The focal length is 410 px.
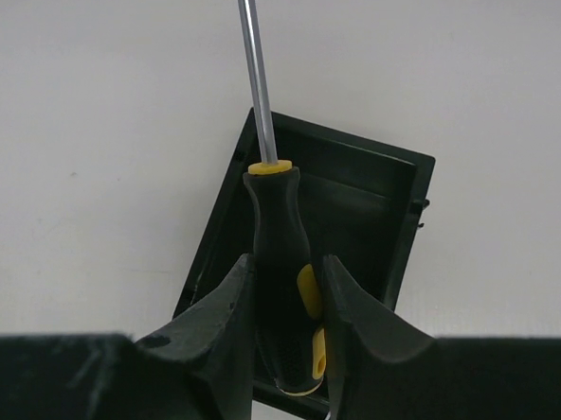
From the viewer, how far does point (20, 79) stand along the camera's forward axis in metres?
0.380

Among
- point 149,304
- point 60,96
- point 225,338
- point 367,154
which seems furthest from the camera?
point 60,96

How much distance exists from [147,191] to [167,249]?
5.2 centimetres

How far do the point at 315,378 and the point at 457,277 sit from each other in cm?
21.2

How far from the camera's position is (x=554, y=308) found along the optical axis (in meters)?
0.292

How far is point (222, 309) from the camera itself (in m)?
0.093

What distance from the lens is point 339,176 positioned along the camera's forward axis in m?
0.300

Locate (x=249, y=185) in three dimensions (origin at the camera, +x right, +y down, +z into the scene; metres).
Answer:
(-0.010, -0.008, 0.129)

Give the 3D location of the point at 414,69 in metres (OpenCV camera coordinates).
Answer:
(0.115, -0.120, 0.346)

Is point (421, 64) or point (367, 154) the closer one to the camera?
point (367, 154)

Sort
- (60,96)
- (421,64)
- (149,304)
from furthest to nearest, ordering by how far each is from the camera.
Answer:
(60,96)
(421,64)
(149,304)

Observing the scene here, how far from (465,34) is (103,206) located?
34.2 centimetres

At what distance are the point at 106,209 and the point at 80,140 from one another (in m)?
0.069

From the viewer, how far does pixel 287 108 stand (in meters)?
0.348

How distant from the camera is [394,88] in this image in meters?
0.343

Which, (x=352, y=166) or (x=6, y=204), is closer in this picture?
(x=352, y=166)

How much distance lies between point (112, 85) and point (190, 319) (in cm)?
33.8

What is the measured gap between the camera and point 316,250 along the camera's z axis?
31.3 centimetres

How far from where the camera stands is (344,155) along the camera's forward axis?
264 millimetres

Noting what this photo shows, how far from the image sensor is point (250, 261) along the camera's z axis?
13.3 centimetres

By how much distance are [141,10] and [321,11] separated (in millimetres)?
167

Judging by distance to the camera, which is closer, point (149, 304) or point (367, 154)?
point (367, 154)

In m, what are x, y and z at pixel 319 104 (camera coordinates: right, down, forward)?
(0.033, -0.089, 0.346)
